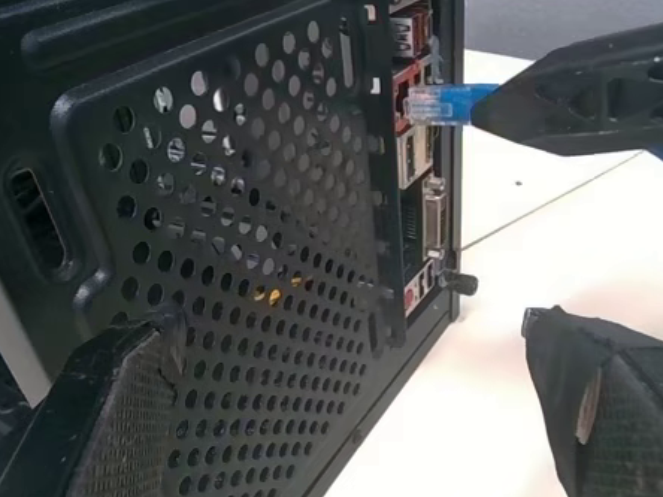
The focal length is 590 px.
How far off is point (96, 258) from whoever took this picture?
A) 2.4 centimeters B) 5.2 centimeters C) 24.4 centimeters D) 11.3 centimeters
D)
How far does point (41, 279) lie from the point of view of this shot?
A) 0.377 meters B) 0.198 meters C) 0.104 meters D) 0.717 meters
C)
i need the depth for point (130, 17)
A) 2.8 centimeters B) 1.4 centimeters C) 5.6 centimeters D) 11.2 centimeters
D)
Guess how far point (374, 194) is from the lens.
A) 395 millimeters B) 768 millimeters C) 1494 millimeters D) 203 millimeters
D)
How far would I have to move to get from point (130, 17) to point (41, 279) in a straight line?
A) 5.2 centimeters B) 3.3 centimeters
A)
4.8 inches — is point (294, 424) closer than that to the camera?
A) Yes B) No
B)
